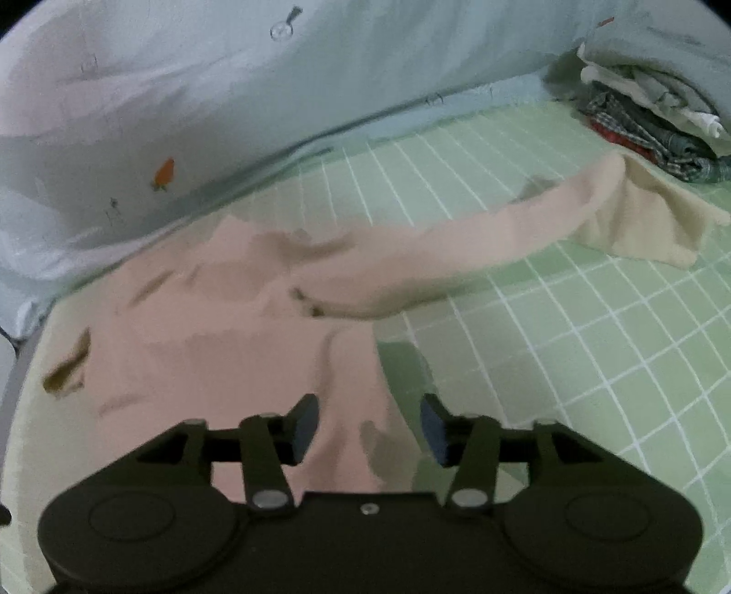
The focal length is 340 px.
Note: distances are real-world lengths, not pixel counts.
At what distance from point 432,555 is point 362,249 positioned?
285 millimetres

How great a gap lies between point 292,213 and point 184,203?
0.198 meters

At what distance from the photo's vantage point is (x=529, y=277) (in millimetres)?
244

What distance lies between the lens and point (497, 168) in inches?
13.75

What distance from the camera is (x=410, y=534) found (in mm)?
47

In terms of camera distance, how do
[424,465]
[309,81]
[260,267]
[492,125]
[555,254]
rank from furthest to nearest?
[492,125] > [309,81] > [260,267] > [555,254] > [424,465]

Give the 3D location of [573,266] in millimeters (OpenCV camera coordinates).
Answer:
(162, -41, 240)

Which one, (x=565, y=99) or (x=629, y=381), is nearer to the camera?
(x=629, y=381)

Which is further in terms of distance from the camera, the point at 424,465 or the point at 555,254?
the point at 555,254

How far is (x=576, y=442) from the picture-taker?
0.072m

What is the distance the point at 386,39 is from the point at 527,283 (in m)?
0.363

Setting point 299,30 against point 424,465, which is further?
point 299,30

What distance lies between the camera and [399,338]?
0.242 meters

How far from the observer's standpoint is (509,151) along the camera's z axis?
0.370m

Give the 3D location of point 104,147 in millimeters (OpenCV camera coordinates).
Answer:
(-367, -233, 316)

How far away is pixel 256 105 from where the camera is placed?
0.361 m

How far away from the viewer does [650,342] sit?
0.182 metres

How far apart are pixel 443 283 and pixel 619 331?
0.460ft

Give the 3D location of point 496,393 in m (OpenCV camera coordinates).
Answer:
(0.077, 0.047, 0.199)

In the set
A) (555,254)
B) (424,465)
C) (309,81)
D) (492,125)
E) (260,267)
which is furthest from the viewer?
(492,125)

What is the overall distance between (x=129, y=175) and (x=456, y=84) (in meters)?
0.503

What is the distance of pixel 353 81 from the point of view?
0.379 meters

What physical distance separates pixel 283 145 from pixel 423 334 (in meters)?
0.354
